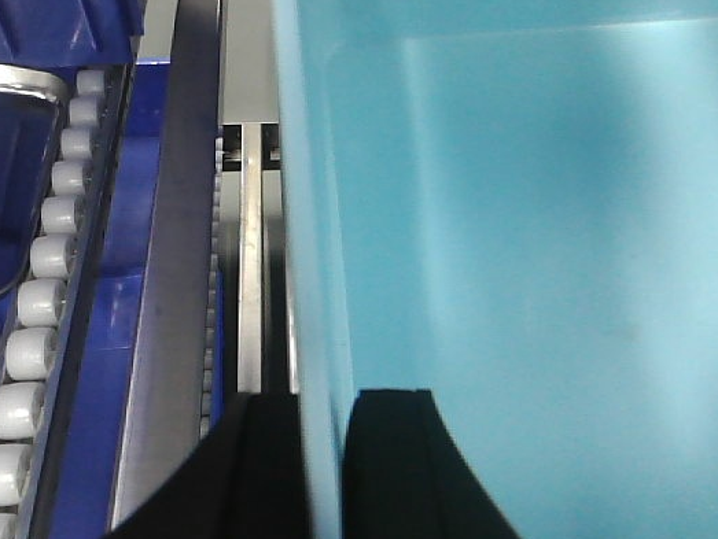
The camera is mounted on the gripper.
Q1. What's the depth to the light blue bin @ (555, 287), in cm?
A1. 21.2

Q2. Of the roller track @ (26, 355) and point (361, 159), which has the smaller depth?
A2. point (361, 159)

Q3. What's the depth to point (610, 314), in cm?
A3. 21.1

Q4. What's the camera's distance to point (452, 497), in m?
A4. 0.085

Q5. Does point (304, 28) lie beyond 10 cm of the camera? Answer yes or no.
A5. yes

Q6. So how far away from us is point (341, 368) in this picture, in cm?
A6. 18.9

